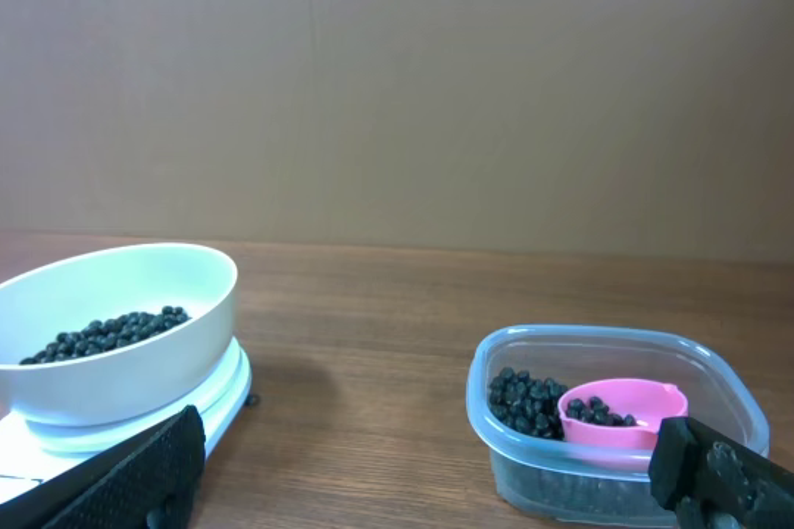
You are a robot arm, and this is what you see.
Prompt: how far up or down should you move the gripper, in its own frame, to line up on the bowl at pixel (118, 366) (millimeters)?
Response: The gripper's vertical error to the bowl at pixel (118, 366), expressed in its own frame, is 92 mm down.

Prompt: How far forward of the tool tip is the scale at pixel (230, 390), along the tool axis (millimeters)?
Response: In the pointing direction, the distance still to close between the jaws and the scale at pixel (230, 390) is 207 mm.

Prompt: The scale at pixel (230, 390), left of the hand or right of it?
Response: Compared with the jaws, the scale at pixel (230, 390) is off to the left.

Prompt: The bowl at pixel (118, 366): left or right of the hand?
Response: To reach the bowl at pixel (118, 366), the hand has to go left.

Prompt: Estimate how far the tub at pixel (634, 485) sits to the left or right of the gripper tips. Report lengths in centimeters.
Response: The lateral offset of the tub at pixel (634, 485) from the gripper fingertips is 9.9 cm right.

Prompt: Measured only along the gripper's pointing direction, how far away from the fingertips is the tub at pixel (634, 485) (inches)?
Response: The gripper's remaining advance to be level with the tub at pixel (634, 485) is 3.9 in.

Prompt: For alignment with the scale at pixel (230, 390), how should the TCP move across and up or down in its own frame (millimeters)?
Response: The in-plane displacement from the gripper axis to the scale at pixel (230, 390) amounts to 153 mm left and 159 mm down.

